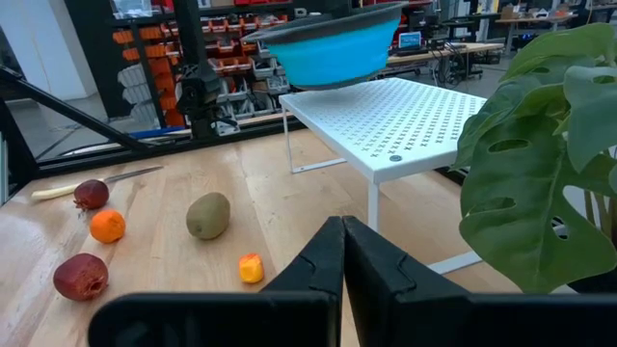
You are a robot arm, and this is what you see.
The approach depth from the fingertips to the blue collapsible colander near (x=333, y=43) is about 26.2 cm.
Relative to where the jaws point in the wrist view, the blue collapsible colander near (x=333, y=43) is 7.0 cm up.
